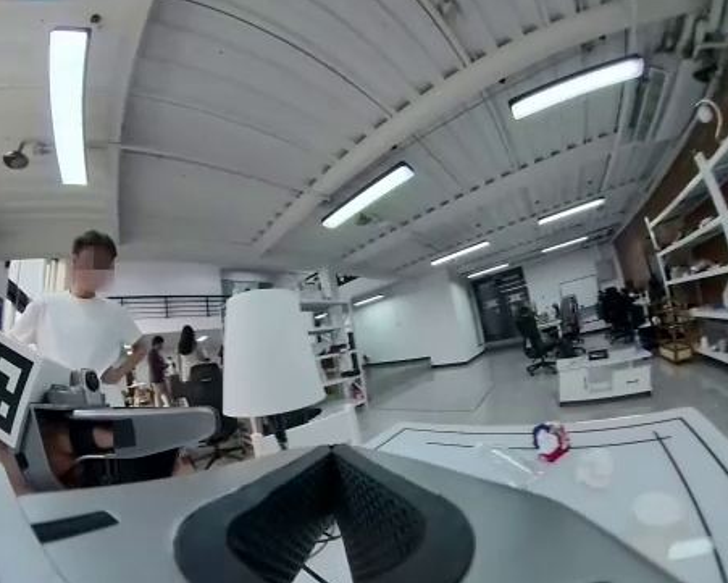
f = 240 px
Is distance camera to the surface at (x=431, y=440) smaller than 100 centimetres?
yes

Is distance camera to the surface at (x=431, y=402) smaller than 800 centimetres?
yes

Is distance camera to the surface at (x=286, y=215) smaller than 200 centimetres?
no

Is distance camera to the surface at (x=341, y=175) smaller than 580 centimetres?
yes

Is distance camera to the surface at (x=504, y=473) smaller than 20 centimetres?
no

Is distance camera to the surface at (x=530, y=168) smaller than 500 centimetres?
yes

